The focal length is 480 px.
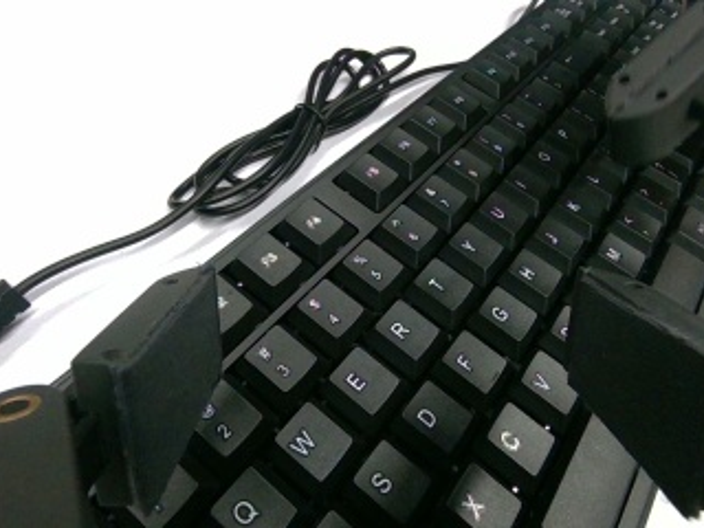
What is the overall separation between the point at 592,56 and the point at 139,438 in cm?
24.5

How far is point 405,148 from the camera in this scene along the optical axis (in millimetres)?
167

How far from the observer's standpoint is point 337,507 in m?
0.105

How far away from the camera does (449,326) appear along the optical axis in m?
0.135

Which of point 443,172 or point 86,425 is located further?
point 443,172

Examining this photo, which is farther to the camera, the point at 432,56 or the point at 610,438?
the point at 432,56

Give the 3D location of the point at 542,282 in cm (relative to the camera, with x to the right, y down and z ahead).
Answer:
(5.7, 0.6, 14.4)

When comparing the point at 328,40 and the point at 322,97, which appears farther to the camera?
the point at 328,40

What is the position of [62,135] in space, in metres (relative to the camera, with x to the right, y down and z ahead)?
(-0.109, -0.049, 0.179)

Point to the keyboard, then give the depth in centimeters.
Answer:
(458, 273), 14.6 centimeters

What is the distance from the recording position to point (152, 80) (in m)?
0.204

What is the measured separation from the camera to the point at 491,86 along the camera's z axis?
19.8 centimetres

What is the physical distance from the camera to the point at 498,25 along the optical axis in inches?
10.56

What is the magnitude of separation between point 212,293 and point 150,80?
15.3cm

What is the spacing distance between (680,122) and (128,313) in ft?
0.474

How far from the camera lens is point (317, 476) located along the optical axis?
104 mm

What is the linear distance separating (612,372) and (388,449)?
0.177ft

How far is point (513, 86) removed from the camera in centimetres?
20.4
